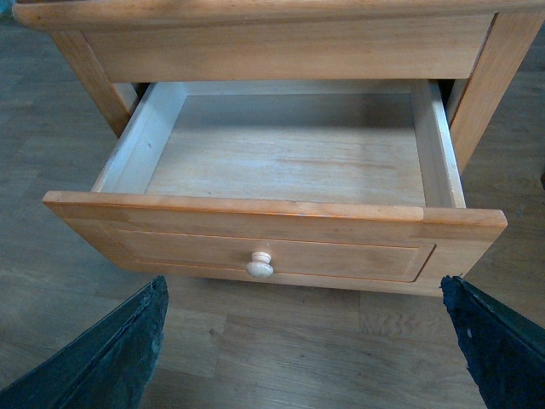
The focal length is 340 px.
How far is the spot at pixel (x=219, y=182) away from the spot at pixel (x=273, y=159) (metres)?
Somewhere around 0.075 m.
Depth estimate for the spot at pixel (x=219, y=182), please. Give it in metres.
Close to 0.422 m.
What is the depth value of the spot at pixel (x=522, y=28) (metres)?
Around 0.276 m.
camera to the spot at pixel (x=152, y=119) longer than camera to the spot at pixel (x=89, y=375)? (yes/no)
Yes
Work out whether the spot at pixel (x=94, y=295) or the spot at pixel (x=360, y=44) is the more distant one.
The spot at pixel (x=94, y=295) lies farther out.
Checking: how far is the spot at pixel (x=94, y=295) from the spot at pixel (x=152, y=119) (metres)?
roughly 0.445 m
